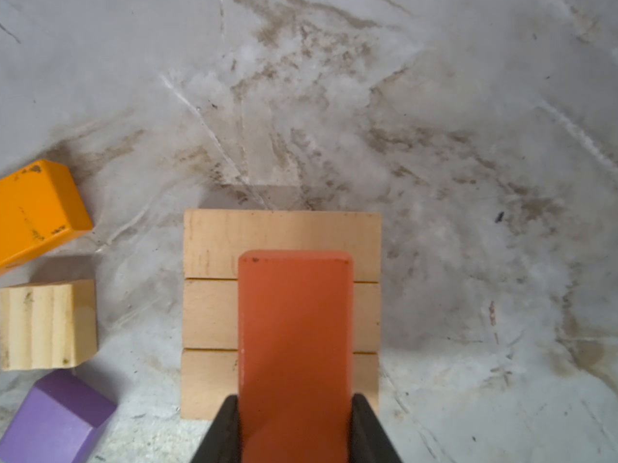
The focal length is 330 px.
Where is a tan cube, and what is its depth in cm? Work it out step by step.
Location: (47, 324)
Opposite edges: (45, 283), (49, 368)
Apparent size = √((49 - 45)² + (368 - 283)²) = 85 px
Real size ≈ 3.0 cm
Depth = focal length × real size / apparent size = 330 × 3.0 / 85 = 11.6 cm
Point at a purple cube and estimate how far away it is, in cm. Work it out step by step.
Location: (53, 433)
Opposite edges: (21, 405), (89, 454)
Apparent size = √((89 - 21)² + (454 - 405)²) = 84 px
Real size ≈ 3.1 cm
Depth = focal length × real size / apparent size = 330 × 3.1 / 84 = 12.2 cm
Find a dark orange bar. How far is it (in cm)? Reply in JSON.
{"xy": [295, 330], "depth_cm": 8.4}
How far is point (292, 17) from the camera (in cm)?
13.8
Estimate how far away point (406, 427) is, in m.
0.14
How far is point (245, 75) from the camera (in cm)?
13.8
